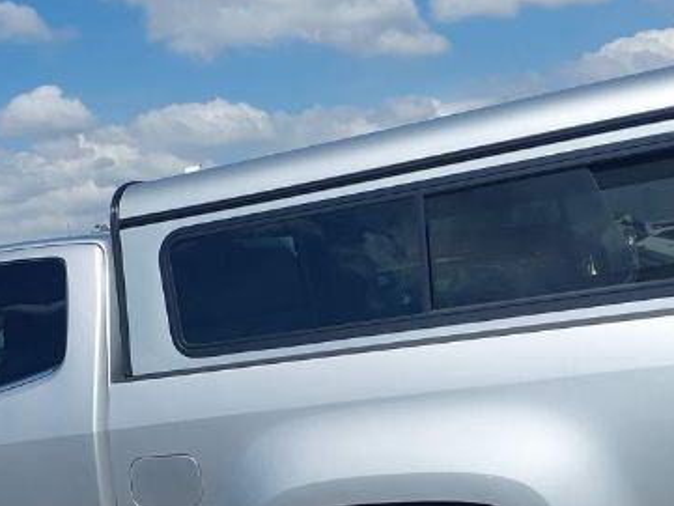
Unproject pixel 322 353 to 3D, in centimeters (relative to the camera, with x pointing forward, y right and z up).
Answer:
(452, -5, -33)

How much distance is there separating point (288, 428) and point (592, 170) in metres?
1.26

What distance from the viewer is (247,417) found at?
180 inches

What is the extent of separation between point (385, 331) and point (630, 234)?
82 cm

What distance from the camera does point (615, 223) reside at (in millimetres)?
4322

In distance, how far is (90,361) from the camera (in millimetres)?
4971

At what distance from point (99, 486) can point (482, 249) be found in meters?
1.59

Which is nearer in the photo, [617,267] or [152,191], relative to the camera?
[617,267]

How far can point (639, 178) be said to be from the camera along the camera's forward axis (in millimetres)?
4302

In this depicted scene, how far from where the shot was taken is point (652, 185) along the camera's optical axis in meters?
4.28

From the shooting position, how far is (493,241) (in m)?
4.47

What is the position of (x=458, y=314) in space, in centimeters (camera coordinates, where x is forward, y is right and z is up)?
(442, 38, -20)

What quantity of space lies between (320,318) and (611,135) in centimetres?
111

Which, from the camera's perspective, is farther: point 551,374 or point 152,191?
point 152,191

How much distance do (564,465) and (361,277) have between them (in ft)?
3.20

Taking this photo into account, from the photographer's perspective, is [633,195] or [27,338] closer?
[633,195]

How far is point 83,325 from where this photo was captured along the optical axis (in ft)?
16.6

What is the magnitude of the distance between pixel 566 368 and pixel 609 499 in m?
0.40

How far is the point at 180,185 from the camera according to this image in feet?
16.4

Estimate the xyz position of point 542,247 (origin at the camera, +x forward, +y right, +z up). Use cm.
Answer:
(441, 64, 1)

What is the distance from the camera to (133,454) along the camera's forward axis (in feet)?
15.7
